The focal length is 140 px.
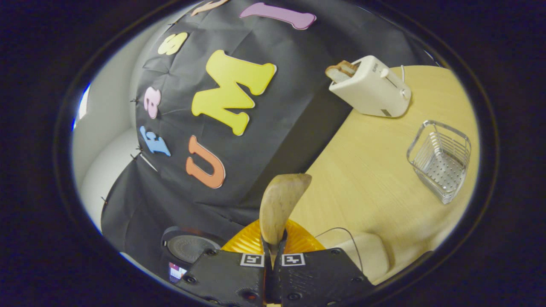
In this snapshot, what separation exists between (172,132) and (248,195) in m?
0.625

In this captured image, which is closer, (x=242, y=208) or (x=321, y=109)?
(x=321, y=109)

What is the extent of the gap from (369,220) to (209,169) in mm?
780

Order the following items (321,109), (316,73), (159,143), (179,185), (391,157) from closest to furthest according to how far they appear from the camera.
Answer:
(391,157)
(316,73)
(321,109)
(159,143)
(179,185)

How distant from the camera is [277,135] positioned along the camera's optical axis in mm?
567

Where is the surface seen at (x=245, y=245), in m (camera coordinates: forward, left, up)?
(0.085, 0.019, -0.066)

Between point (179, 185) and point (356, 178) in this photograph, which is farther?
point (179, 185)

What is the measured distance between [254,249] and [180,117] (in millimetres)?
750

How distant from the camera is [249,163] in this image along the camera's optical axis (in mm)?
679

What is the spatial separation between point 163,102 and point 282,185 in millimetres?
835

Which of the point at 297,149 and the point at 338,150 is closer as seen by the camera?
the point at 338,150

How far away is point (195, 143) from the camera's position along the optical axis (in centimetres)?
65.7

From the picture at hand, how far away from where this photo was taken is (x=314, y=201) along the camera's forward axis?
1.549 feet

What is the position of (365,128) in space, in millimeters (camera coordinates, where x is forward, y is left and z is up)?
(366, -304, 136)

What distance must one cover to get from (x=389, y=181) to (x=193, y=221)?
1116 mm

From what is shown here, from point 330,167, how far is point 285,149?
221 millimetres

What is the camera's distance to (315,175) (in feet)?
1.859

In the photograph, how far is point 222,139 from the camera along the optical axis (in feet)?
2.034

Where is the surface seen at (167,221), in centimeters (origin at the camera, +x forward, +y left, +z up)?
(71.9, 75.2, -46.0)

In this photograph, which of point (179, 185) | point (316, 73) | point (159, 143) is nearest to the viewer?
point (316, 73)

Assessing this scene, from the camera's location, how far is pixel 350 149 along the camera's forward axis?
1.322ft

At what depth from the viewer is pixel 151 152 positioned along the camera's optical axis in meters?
0.756

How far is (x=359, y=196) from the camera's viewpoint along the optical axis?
0.284m
